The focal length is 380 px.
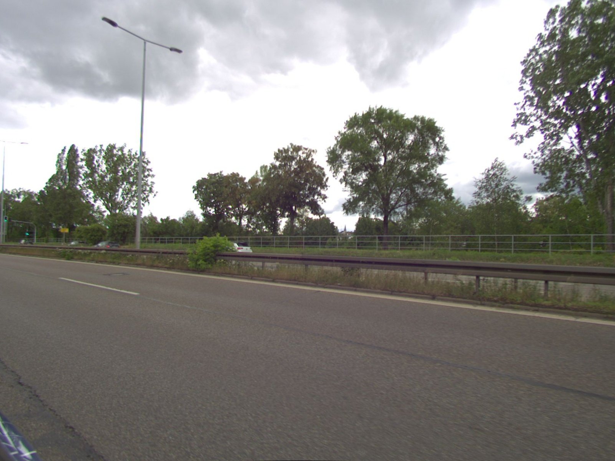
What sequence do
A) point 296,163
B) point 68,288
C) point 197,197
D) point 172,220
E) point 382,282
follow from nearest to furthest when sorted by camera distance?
point 382,282, point 68,288, point 296,163, point 197,197, point 172,220

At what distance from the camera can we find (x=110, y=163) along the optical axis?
69416mm

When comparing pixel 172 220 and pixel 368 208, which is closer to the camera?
pixel 368 208

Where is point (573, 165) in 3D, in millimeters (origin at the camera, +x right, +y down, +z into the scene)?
(19864, -4731, 28935)

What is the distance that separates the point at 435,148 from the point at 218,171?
31546 mm

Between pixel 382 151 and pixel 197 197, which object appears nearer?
pixel 382 151

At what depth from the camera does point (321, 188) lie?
1665 inches

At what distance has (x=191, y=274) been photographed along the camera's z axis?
553 inches

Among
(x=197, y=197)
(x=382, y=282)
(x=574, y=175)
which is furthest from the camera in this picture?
(x=197, y=197)

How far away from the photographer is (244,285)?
11.0m

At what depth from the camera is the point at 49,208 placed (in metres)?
78.6

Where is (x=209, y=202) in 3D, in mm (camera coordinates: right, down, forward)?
(-13514, -3763, 52504)

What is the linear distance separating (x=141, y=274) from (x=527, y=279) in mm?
12392

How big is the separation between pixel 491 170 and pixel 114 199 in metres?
71.5

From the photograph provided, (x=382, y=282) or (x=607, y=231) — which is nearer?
(x=382, y=282)

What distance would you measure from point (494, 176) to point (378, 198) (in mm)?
10080

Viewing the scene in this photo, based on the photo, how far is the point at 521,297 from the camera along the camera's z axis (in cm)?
756

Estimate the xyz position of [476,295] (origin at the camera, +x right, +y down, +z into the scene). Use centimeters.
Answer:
(355, 133, 813)

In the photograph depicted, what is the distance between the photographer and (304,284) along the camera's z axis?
428 inches

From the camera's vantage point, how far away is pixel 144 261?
17686 millimetres

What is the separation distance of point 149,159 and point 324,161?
54.7 meters

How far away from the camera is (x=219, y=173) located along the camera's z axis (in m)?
55.6

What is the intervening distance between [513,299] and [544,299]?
1.68ft
